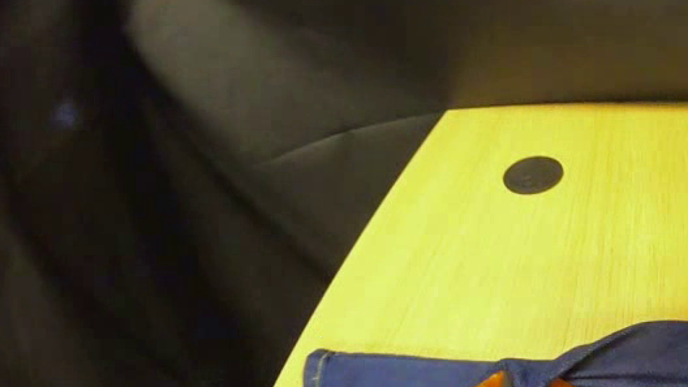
<question>From the camera, how far is pixel [544, 209]?</question>
<answer>285 mm</answer>
<question>Say the depth of pixel [636, 98].</question>
<answer>331 mm</answer>
<question>Pixel [340, 365] and pixel [198, 286]: distance?</question>
<answer>512 mm</answer>
<question>Say the depth of pixel [340, 365].</question>
<answer>248 mm</answer>
<question>In the actual world, pixel [465, 239] is how far from pixel [544, 132]?</question>
<answer>165 mm</answer>
<question>Calculate the distance from pixel [544, 209] to pixel [636, 98].</question>
<answer>191 mm</answer>
<question>Pixel [465, 239] vs pixel [676, 245]: is the first one farther from the camera? Return a boolean.</question>
<answer>true</answer>
